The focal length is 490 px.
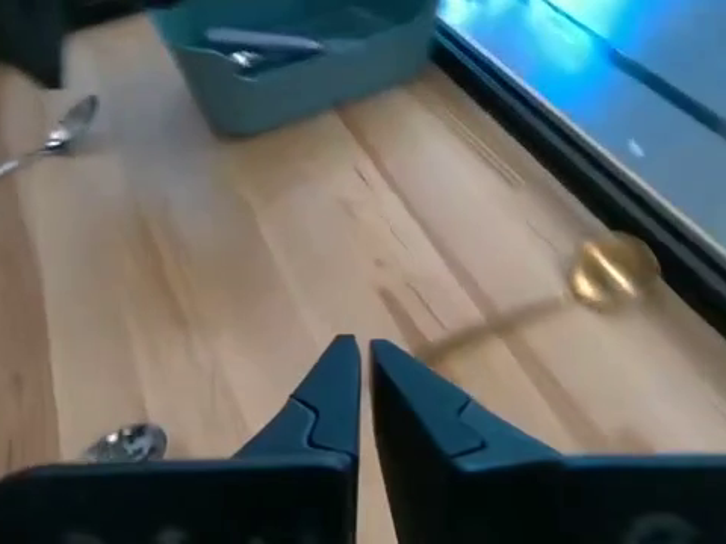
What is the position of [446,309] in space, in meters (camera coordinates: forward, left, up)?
(0.269, -0.045, -0.020)

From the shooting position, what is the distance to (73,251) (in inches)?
11.70

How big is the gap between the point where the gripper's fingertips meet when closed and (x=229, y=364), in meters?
0.16

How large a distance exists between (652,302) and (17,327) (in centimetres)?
35.2

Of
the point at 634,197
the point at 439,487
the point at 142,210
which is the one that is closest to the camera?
the point at 439,487

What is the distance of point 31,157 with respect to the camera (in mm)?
351

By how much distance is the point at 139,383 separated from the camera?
24.7cm

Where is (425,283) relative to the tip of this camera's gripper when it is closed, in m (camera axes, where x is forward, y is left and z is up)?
(0.169, -0.032, 0.012)

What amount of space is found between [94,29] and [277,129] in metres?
0.26

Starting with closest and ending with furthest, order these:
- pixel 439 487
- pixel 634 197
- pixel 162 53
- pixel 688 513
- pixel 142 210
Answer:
pixel 688 513 → pixel 439 487 → pixel 634 197 → pixel 142 210 → pixel 162 53

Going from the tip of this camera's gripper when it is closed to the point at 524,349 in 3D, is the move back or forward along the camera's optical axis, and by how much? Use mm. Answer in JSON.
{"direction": "forward", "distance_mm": 144}

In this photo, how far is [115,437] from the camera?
0.750 ft

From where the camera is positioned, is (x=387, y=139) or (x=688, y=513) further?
(x=387, y=139)

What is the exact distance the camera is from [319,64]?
1.065ft

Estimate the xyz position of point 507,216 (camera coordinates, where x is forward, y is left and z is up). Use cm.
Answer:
(30.4, -8.7, 3.3)

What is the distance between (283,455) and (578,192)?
0.978ft

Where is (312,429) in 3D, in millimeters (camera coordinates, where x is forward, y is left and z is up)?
(64, 7, -21)

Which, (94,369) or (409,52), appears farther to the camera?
(409,52)

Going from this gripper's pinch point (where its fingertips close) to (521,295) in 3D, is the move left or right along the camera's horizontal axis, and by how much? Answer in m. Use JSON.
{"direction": "right", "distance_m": 0.083}

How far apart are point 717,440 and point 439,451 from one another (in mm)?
227

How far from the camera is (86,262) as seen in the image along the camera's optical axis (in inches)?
11.51

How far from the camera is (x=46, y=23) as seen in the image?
197 mm

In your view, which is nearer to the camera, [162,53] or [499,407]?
[499,407]

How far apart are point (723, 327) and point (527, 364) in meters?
0.10

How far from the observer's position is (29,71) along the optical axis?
0.19 m

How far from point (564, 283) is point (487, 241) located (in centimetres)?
4.8

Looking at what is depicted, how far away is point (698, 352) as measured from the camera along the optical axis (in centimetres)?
25.1
